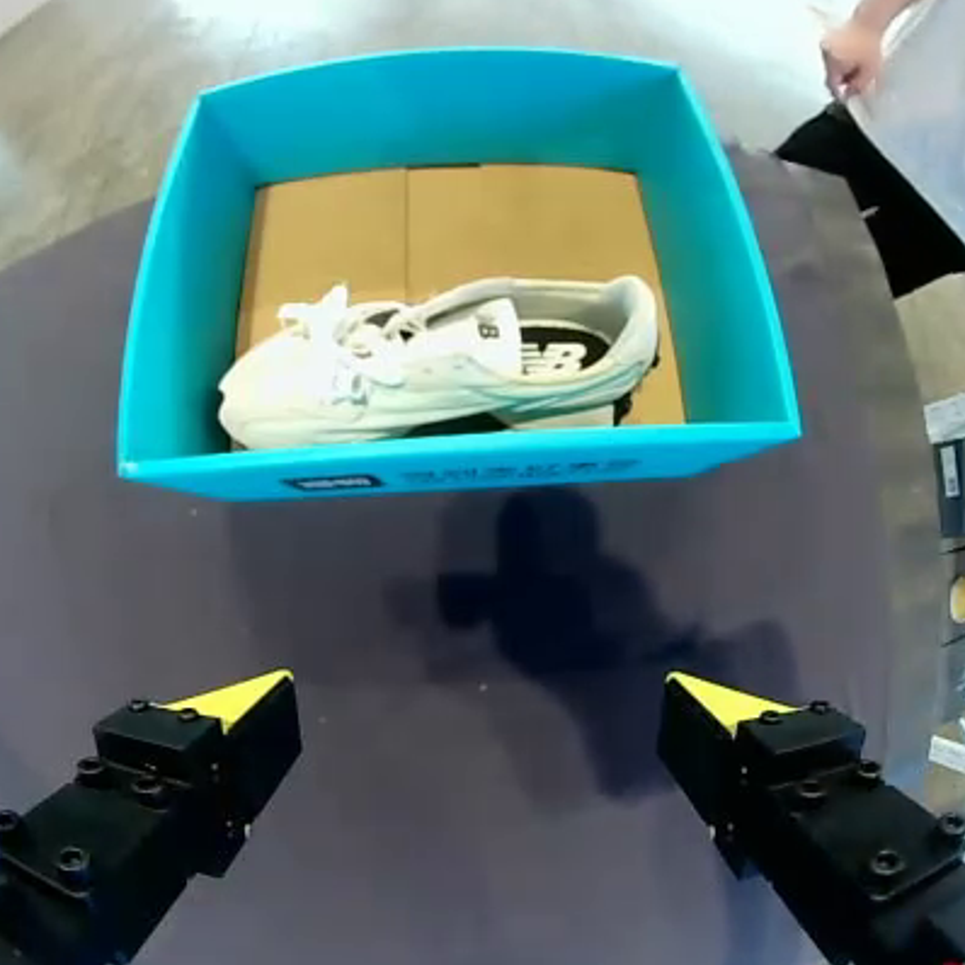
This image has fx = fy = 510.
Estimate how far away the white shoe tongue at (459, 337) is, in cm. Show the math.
Physical size: about 6.0 cm
Opposite edges: (413, 337), (520, 337)
Size in the image = 520 - 413 = 107 px
Distance from the camera = focal length * physical size / size in the image = 510 * 6.0 / 107 = 28.6 cm
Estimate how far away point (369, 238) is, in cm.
37.9
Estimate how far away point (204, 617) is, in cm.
35.2
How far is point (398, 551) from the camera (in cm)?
36.2
